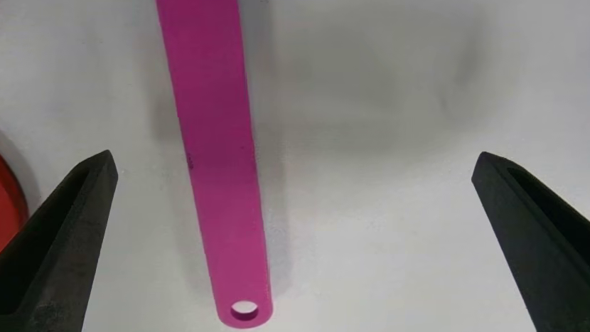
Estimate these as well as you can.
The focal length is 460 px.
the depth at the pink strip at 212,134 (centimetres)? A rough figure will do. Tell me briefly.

Looks like 13 centimeters.

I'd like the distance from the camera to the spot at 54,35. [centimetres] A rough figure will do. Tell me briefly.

The camera is 12 centimeters from the spot at 54,35.

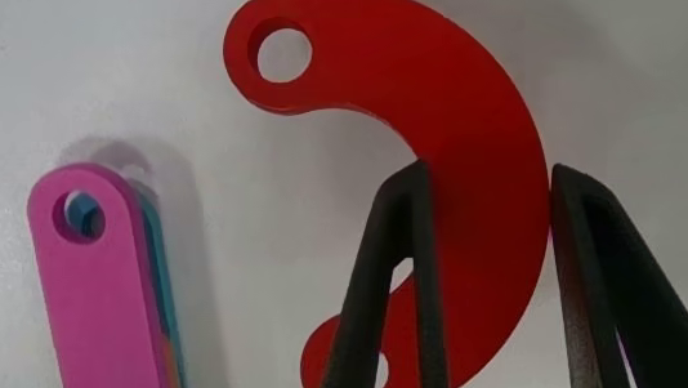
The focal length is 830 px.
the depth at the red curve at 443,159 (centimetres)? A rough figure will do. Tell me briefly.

Looks like 13 centimeters.

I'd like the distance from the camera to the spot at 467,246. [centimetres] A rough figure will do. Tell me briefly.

The camera is 13 centimeters from the spot at 467,246.

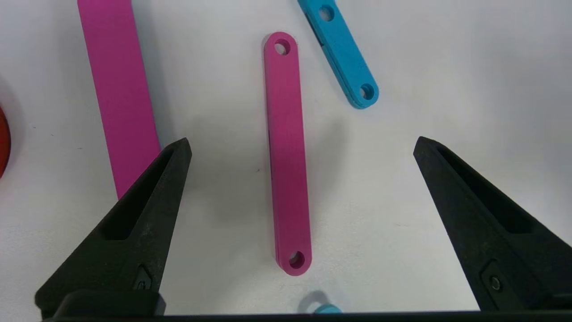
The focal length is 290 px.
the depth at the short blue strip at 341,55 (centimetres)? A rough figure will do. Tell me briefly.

Looks like 16 centimeters.

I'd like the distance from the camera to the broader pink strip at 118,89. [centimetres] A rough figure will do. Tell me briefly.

The camera is 12 centimeters from the broader pink strip at 118,89.

